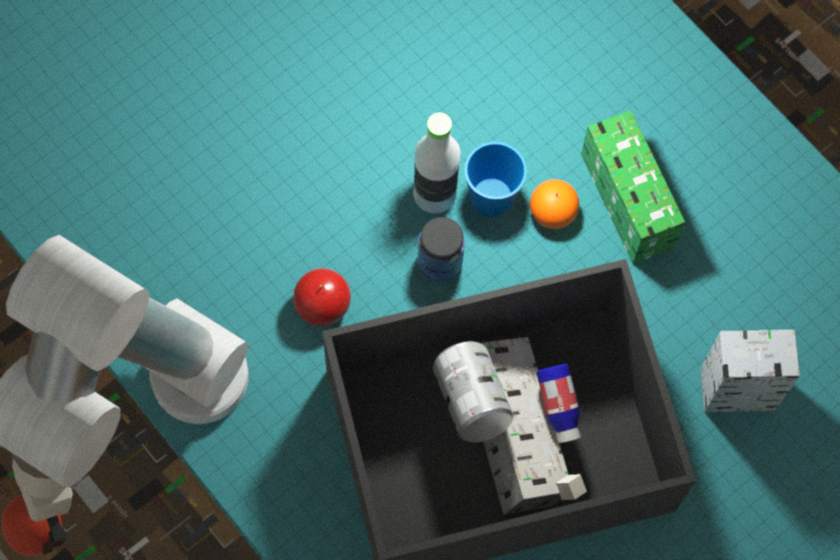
Estimate the true distance between the box near x=528, y=436 and the can near x=472, y=392. No need to be exact.
Answer: 0.1m.
i need the depth for the bottle near x=437, y=166
Options: 3.6m | 2.4m
Answer: 2.4m
Estimate depth: the box near x=528, y=436.
Options: 2.4m | 3.5m
Answer: 2.4m
Let me know whether point x=578, y=496 is farther from the camera than 1.5m.
Options: No | Yes
Answer: Yes
Estimate depth: the can near x=472, y=392.
Options: 2.3m | 4.8m
Answer: 2.3m
Give me the direct distance from point x=24, y=128 to the bottle near x=437, y=166.
Options: 2.6m | 0.3m | 1.3m | 0.6m
Answer: 0.6m
For the log: distance between point x=439, y=292 and point x=568, y=434?
Options: 0.1m | 0.2m | 0.3m
Answer: 0.3m
distance point x=420, y=170 and point x=578, y=496
Options: 0.3m | 0.5m
Answer: 0.5m
